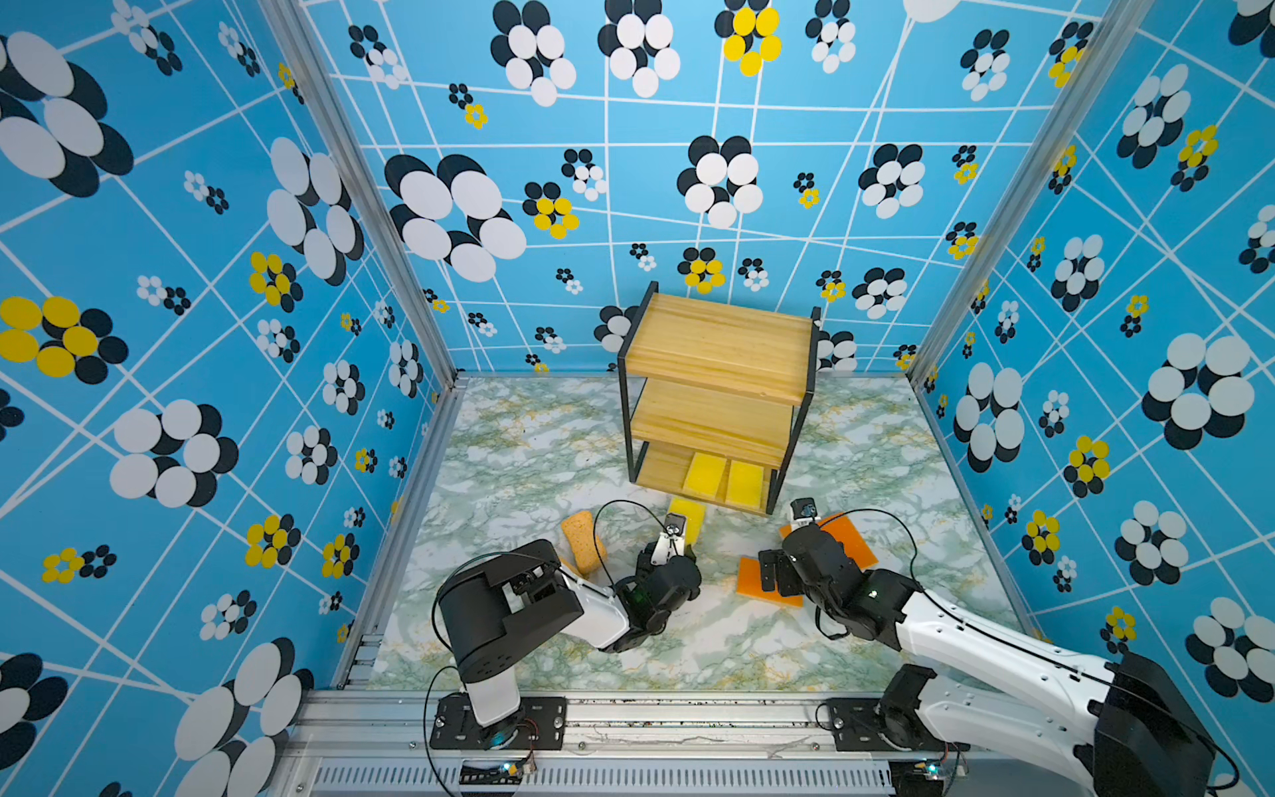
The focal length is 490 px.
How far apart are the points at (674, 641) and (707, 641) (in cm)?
5.7
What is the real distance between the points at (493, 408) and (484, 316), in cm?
21.5
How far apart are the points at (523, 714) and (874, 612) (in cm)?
48.1
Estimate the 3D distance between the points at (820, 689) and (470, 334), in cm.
103.2
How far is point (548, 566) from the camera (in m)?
0.534
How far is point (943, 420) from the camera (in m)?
1.171
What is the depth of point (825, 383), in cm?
121.5
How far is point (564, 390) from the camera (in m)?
1.197
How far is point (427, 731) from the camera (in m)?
0.738
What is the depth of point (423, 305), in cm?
109.1
